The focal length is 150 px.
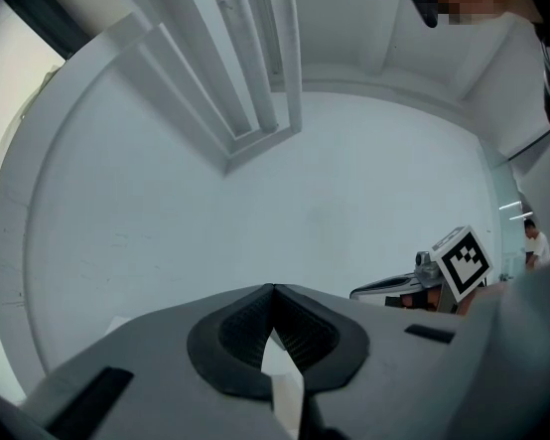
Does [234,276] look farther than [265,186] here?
No

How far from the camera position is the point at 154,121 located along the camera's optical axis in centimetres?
43.9

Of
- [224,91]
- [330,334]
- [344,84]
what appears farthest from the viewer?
[344,84]

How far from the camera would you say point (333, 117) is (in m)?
0.998

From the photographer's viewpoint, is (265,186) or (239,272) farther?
(265,186)

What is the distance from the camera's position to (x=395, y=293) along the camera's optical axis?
155 mm

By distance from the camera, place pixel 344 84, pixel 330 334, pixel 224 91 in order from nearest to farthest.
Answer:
1. pixel 330 334
2. pixel 224 91
3. pixel 344 84

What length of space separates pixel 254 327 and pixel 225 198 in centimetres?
101.4

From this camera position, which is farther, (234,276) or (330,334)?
(234,276)

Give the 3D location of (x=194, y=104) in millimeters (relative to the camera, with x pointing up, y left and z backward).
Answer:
(619, 437, -618)

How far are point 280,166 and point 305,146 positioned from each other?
237 mm

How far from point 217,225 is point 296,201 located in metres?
0.548

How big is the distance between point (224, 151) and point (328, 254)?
994 mm

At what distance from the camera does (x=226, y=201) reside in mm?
1006

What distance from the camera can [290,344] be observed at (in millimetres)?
84

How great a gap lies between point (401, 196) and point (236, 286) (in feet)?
3.946

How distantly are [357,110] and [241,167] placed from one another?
1.076m

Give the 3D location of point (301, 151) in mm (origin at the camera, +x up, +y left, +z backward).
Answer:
(481, -187, -982)

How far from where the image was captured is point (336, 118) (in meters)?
0.993

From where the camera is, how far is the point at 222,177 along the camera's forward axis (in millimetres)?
1045

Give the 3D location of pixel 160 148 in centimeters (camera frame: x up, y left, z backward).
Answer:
(30.3, 49.5, -50.7)

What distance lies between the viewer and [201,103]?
0.663 meters

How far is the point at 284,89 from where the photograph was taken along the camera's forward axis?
1.221m
